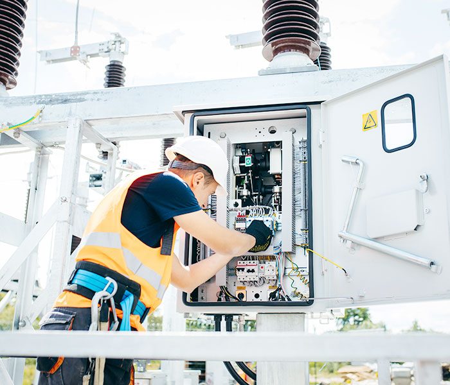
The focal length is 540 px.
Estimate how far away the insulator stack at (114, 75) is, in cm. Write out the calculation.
Edges: (114, 60), (114, 87)
Physical size ~ 29.8 cm
Size in the image = 87 - 60 = 27 px
Distance from the camera = focal length * physical size / size in the image = 540 * 29.8 / 27 = 596.0 cm
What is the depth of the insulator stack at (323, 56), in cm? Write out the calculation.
Edges: (322, 42), (322, 70)
Physical size ~ 29.3 cm
Size in the image = 70 - 42 = 28 px
Distance from the camera = focal length * physical size / size in the image = 540 * 29.3 / 28 = 565.1 cm
